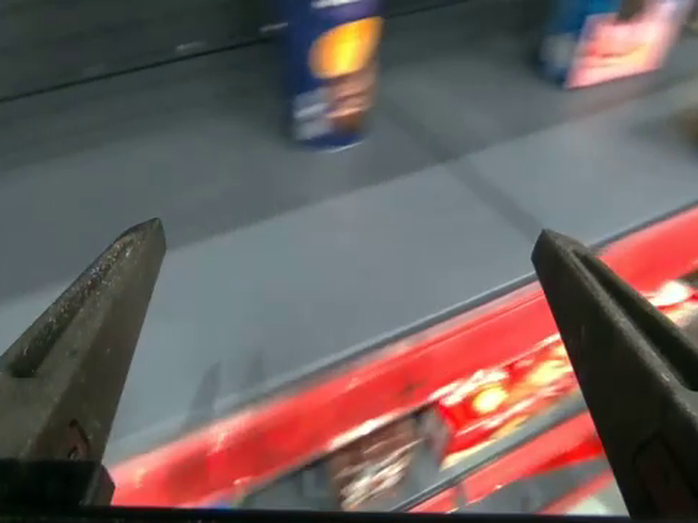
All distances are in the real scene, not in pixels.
Distance of the spot at pixel (359, 146) relative to the spot at pixel (197, 266)?

16.8 cm

Report the depth value at the spot at pixel (386, 98).

43.3 cm

What depth does the camera see the spot at pixel (313, 398) at?

25.4 cm

Estimate depth: the spot at pixel (293, 175).

36.0 cm

Seen from the camera, which is farther off, the spot at pixel (359, 146) or the spot at pixel (259, 356)?

the spot at pixel (359, 146)

Find the distance between the spot at pixel (294, 337) and the camera.

26.6 cm

